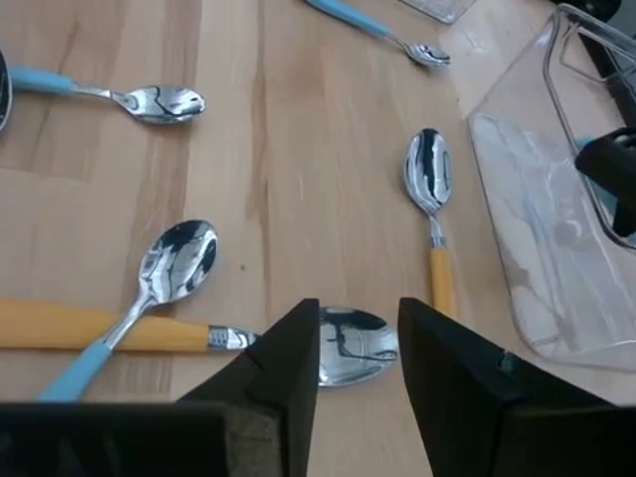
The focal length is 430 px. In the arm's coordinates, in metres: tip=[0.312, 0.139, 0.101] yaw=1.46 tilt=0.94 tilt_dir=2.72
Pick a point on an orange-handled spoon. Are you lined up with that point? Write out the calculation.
Orange-handled spoon: at (90, 325)
Spot straight below the gripper: (247, 388)
Gap right in the picture ≈ -0.071 m
Gap up in the picture ≈ 0.018 m
Picture right, in the arm's axes = (cos(yaw), sin(yaw)) = (cos(1.46), sin(1.46)) = (0.111, 0.994)
Picture up, in the arm's axes = (-sin(yaw), cos(yaw)) = (-0.994, 0.111)
Move = gap right * picture right + gap up * picture up = -0.071 * (0.111, 0.994) + 0.018 * (-0.994, 0.111) = (-0.026, -0.069) m
New position = tip + move = (0.312, 0.139) + (-0.026, -0.069) = (0.286, 0.070) m
Distance to move = sqrt((-0.026)^2 + (-0.069)^2) = 0.074 m
Lined up (within 0.02 m)? 0.074 >= 0.02, so no
